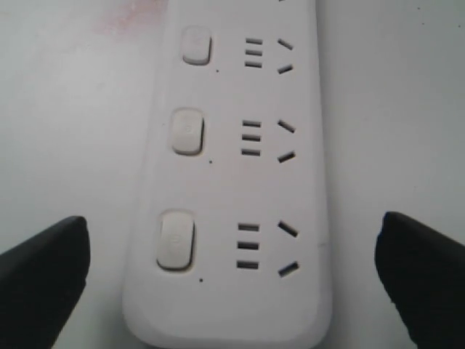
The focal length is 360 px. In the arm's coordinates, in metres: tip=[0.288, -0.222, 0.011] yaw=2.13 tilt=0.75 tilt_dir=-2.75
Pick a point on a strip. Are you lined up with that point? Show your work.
Strip: pixel (240, 182)
Where the gripper would land, going straight down: (235, 254)
Offset right in the picture ≈ 0.001 m
Offset up in the picture ≈ 0.025 m
Picture right, in the arm's axes = (cos(yaw), sin(yaw)) = (cos(2.13), sin(2.13)) = (-0.531, 0.848)
Picture up, in the arm's axes = (-sin(yaw), cos(yaw)) = (-0.848, -0.531)
Move = offset right · picture right + offset up · picture up = 0.001 · (-0.531, 0.848) + 0.025 · (-0.848, -0.531) = (-0.022, -0.012) m
Goal = tip + move = (0.288, -0.222) + (-0.022, -0.012) = (0.266, -0.234) m
Length of the move = √((-0.022)² + (-0.012)²) = 0.025 m
Lined up (within 0.02 m)? 0.025 ≥ 0.02, so no
